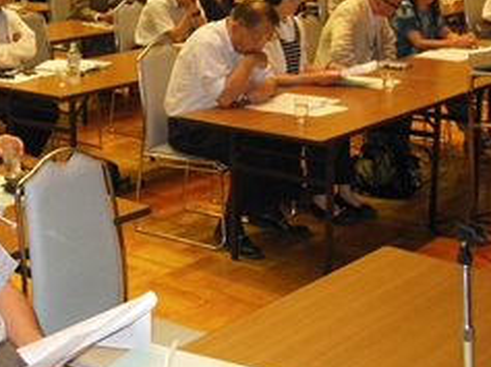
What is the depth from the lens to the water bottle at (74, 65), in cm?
583.3
